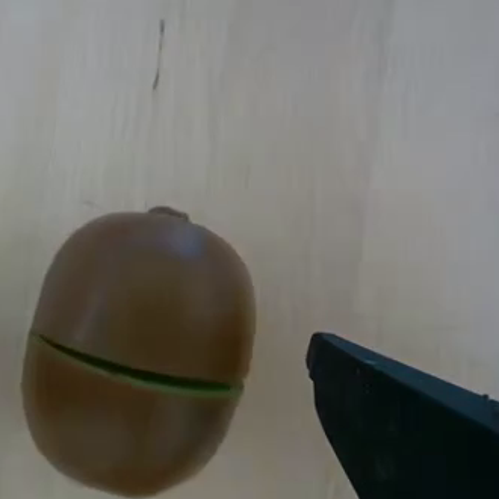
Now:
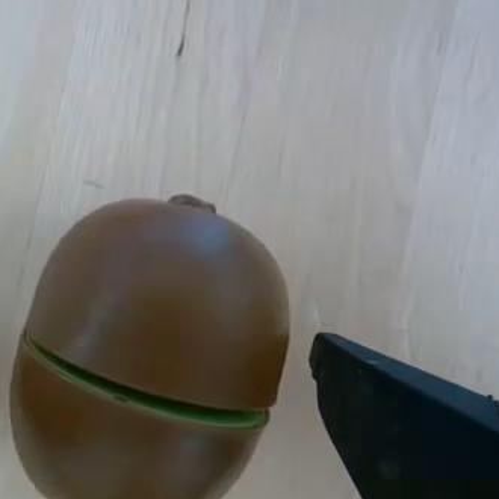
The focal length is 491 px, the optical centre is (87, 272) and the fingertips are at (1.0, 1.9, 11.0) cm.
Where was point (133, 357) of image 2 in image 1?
[123, 340]
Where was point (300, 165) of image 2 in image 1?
[264, 176]
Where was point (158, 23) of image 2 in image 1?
[134, 63]
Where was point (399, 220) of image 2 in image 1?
[354, 219]
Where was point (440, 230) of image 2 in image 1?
[390, 227]
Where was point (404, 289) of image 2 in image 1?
[361, 280]
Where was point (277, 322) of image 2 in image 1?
[244, 309]
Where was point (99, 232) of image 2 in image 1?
[90, 241]
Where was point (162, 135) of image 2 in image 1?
[144, 157]
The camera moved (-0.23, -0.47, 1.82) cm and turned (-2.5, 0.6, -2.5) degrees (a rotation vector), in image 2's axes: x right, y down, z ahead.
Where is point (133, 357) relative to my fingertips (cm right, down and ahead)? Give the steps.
In image 1: (123, 340)
Lens distortion: small
With the camera's turn undone = (123, 340) rotated by (2.5, -0.6, 2.5) degrees = (115, 320)
Shift in y = 320 - 357 = -37 px
Pixels from centre = 320 - 272 = 48 px
Depth = (focal length * move down - pixels from centre * move ahead) / shift = (491 * (-0.47) - 48 * 1.82) / (-37) = (-230.77 - 87.36) / (-37) = -318.13 / (-37) = 8.6 cm
Right of the camera = (x - centre x) * depth / focal length = (133 - 87) * 8.6 / 491 = 0.8 cm
Down from the camera = (y - centre y) * depth / focal length = (357 - 272) * 8.6 / 491 = 1.5 cm
Offset = (right, down, depth) - fingertips = (0.8, 1.5, 8.6) - (1.0, 1.9, 11.0) = (-0.2, -0.4, -2.4) cm
Between the fingers? maybe
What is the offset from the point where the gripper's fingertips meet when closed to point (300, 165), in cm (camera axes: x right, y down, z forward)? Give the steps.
In image 1: (264, 176)
Lens distortion: small
With the camera's turn undone = (264, 176) rotated by (2.5, -0.6, 2.5) degrees = (264, 162)
Shift in x = 264 - 300 = -36 px
Pixels from centre = 264 - 87 = 177 px
Depth = (focal length * move right - pixels from centre * move ahead) / shift = (491 * (-0.23) - 177 * 1.82) / (-36) = (-112.93 - 322.14) / (-36) = -435.07 / (-36) = 12.1 cm
Right of the camera = (x - centre x) * depth / focal length = (300 - 87) * 12.1 / 491 = 5.2 cm
Down from the camera = (y - centre y) * depth / focal length = (165 - 272) * 12.1 / 491 = -2.6 cm
Offset = (right, down, depth) - fingertips = (5.2, -2.6, 12.1) - (1.0, 1.9, 11.0) = (4.2, -4.5, 1.1) cm
Between the fingers? no
